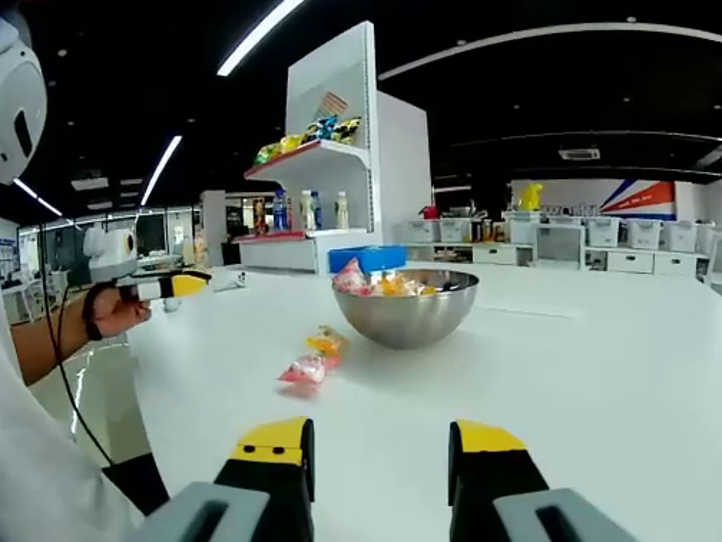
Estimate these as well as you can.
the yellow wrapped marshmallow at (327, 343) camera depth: 37.7 centimeters
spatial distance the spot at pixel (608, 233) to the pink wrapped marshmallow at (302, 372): 235.7 centimeters
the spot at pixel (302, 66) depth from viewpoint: 160.6 centimeters
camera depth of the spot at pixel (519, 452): 7.2 centimeters
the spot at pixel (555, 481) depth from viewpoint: 12.9 centimeters
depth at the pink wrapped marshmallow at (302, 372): 30.4 centimeters
